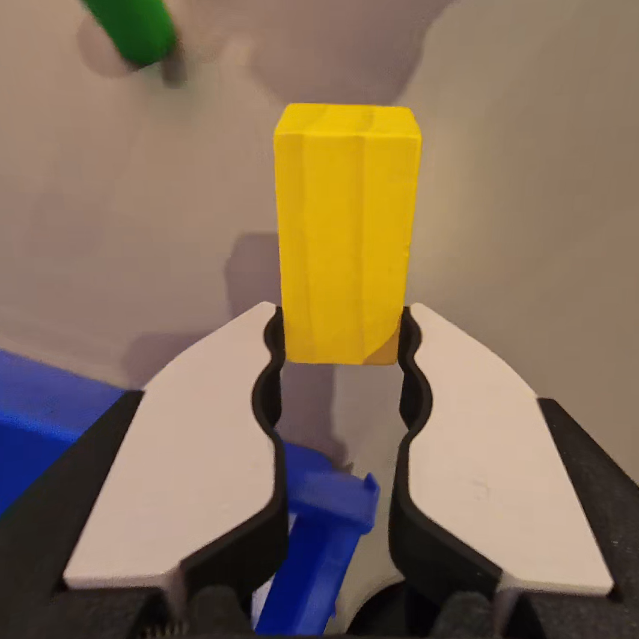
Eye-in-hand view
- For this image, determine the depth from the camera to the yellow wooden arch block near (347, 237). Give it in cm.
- Roughly 11.1 cm
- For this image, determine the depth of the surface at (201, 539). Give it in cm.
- Roughly 6.6 cm
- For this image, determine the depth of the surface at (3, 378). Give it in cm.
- Roughly 19.3 cm
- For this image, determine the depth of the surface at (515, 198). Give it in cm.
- Roughly 25.5 cm
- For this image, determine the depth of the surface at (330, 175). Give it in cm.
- Roughly 10.3 cm
